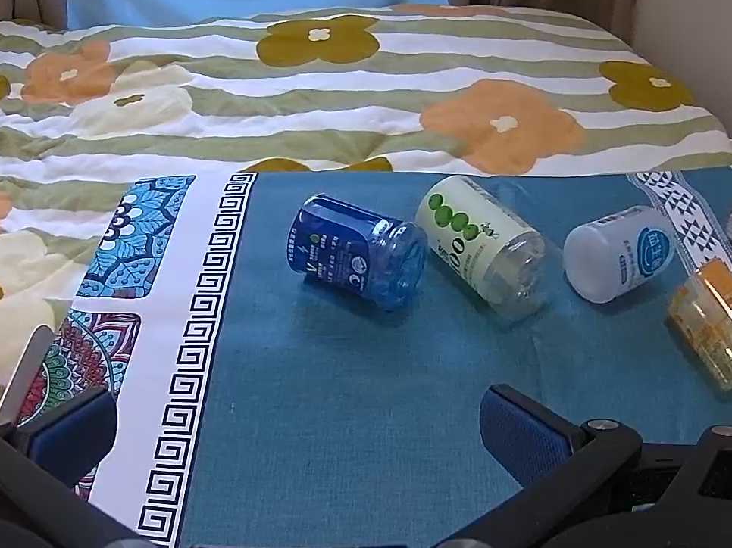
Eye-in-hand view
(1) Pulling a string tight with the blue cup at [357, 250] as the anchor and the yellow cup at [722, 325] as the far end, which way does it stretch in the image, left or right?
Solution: right
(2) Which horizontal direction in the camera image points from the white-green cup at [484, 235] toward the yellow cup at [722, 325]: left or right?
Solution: right
